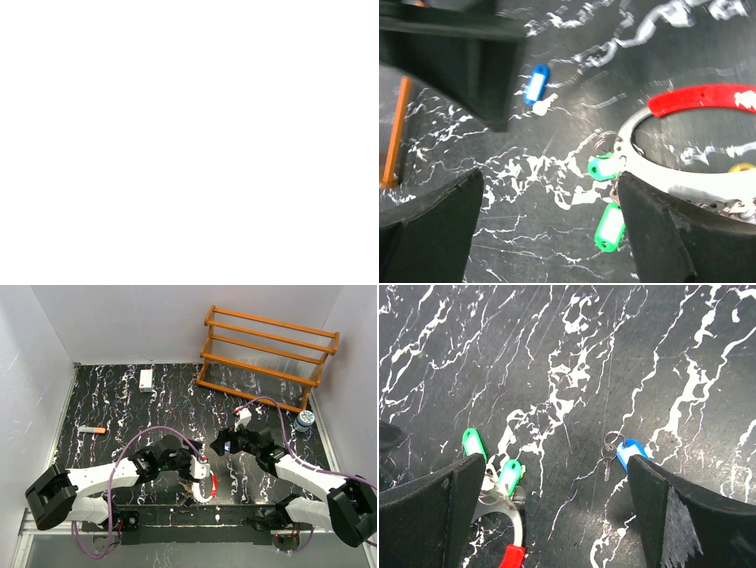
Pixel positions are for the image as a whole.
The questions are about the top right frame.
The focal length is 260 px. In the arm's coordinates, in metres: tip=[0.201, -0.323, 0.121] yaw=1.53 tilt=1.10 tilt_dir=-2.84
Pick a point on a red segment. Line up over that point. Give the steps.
Red segment: pixel (709, 99)
Spot straight below the gripper: (612, 174)
Error right in the picture ≈ 0.081 m
Error up in the picture ≈ 0.056 m
Picture right, in the arm's axes = (cos(yaw), sin(yaw)) = (cos(1.53), sin(1.53)) = (0.041, 0.999)
Picture up, in the arm's axes = (-sin(yaw), cos(yaw)) = (-0.999, 0.041)
Move = error right × picture right + error up × picture up = 0.081 × (0.041, 0.999) + 0.056 × (-0.999, 0.041) = (-0.053, 0.083) m
Goal = tip + move = (0.201, -0.323) + (-0.053, 0.083) = (0.148, -0.240) m
Distance to move = √((-0.053)² + 0.083²) = 0.098 m
Already lined up (within 0.02 m)? 0.098 ≥ 0.02, so no
